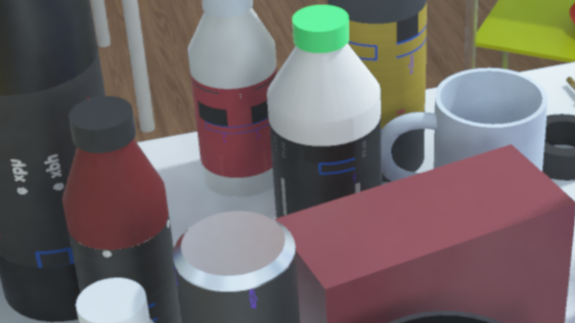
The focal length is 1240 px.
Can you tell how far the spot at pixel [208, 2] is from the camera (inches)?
28.6 in
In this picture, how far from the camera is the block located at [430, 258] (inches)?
23.4 in
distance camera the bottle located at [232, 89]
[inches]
29.2 in
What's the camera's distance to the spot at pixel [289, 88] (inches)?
26.3 in
